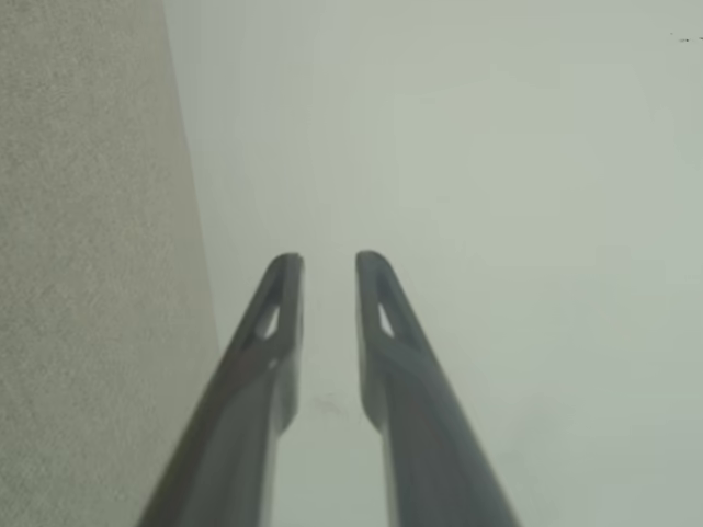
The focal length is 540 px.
Operator: Camera-to-point at [560, 405] range (inches)?
Robot: About 35.3 inches.
Operator: Camera-to-point at [506, 159] range (inches)?
Robot: About 25.5 inches.
Operator: Camera-to-point at [364, 104] range (inches)?
Robot: About 24.3 inches.
Operator: Camera-to-point at [541, 229] range (inches)?
Robot: About 27.8 inches.
Operator: Camera-to-point at [57, 459] range (inches)?
Robot: About 8.6 inches.
Operator: Camera-to-point at [48, 499] range (inches)?
Robot: About 8.5 inches.
Operator: Please report the distance between the lens and the point at [30, 124]. Report lengths in inches.
Robot: About 7.4 inches.
Operator: need distance the point at [541, 229] to the point at [560, 405]
Report lengths in inches.
Robot: About 13.9 inches.
